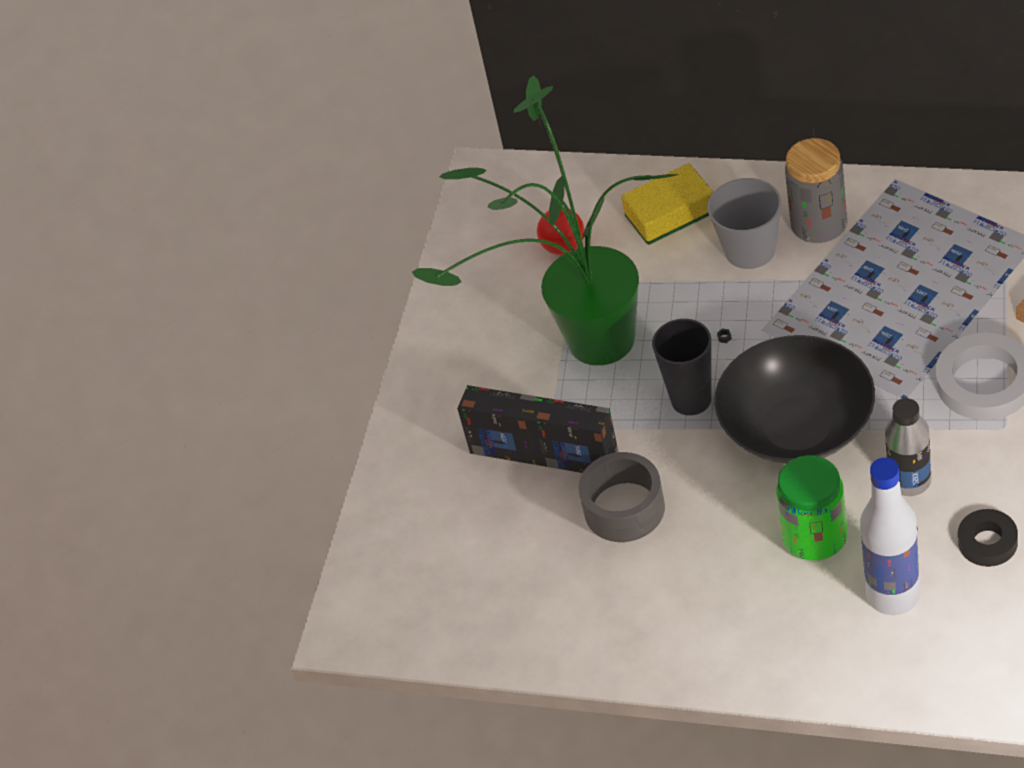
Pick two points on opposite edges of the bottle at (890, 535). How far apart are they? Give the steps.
True size ≈ 5.9 cm
Edges: (861, 537), (916, 534)
Size in the image = √((916 - 861)² + (537 - 534)²) = 55 px
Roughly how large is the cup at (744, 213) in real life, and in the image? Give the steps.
True size ≈ 11.3 cm
Edges: (744, 178), (744, 268)
Size in the image = 268 - 178 = 90 px
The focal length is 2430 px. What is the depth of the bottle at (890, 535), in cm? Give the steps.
Distance = focal length × true size / size in the image = 2430 × 5.9 / 55 = 260.7 cm
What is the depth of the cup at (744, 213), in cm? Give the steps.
Distance = focal length × true size / size in the image = 2430 × 11.3 / 90 = 305.1 cm
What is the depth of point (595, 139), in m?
3.505
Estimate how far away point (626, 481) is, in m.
2.881
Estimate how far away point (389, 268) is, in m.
4.386
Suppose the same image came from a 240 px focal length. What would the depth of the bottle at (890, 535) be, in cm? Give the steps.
Distance = focal length × true size / size in the image = 240 × 5.9 / 55 = 25.7 cm
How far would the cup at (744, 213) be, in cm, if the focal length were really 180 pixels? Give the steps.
Distance = focal length × true size / size in the image = 180 × 11.3 / 90 = 22.6 cm
